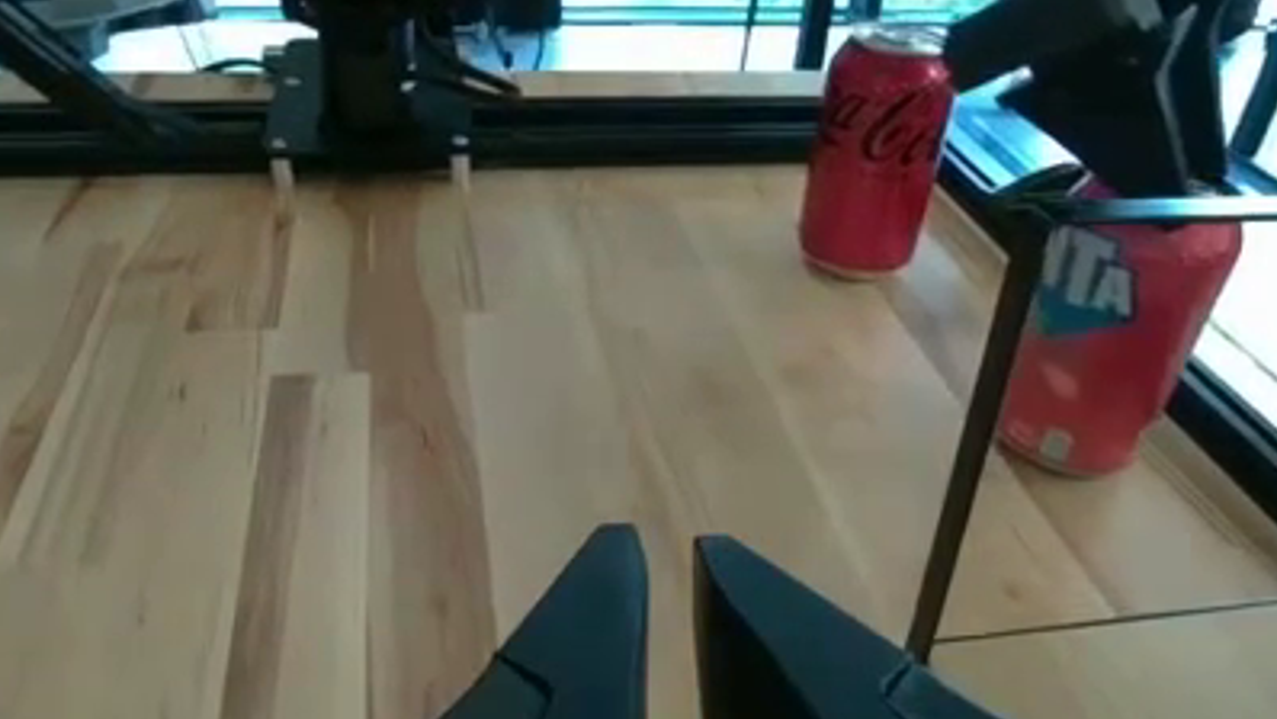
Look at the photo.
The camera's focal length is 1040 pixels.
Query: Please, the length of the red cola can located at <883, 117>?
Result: 130 mm
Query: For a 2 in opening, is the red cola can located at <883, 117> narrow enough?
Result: No
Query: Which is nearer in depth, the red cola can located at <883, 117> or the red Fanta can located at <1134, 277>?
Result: The red Fanta can
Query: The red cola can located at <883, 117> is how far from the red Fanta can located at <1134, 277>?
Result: 185 mm
